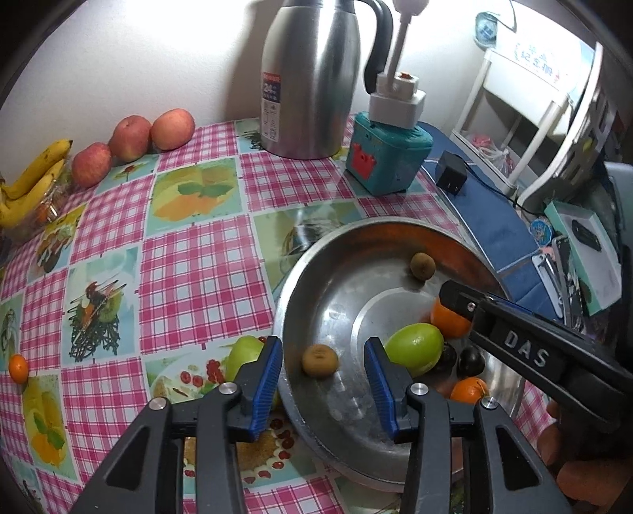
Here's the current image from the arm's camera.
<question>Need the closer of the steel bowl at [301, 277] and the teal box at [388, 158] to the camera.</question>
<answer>The steel bowl.</answer>
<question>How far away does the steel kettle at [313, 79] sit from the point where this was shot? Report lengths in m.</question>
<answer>About 0.209m from the camera.</answer>
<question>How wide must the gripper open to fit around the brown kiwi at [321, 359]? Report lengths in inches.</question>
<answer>1.0in, roughly.</answer>
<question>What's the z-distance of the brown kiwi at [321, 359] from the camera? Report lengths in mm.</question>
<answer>Close to 158mm.</answer>
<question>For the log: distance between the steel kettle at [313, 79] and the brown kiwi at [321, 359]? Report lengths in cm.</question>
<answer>About 28.6cm apart.</answer>
